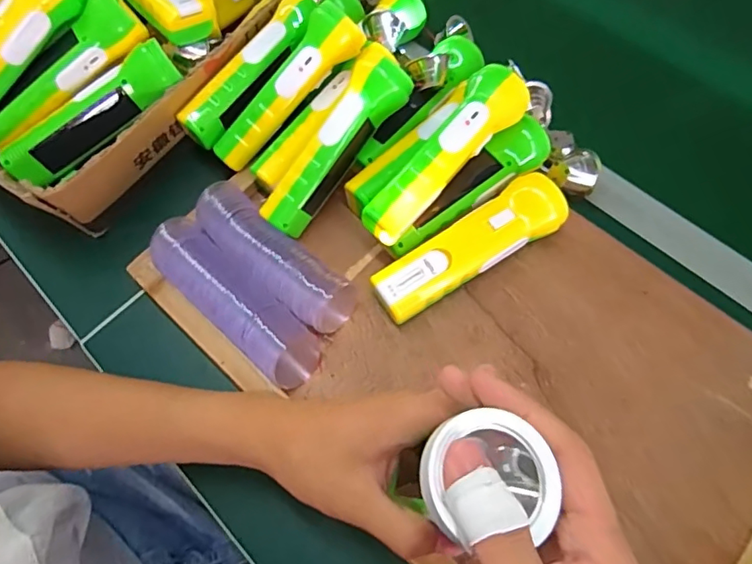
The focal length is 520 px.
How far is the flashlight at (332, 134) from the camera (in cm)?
43.7
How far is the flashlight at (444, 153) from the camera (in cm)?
41.1
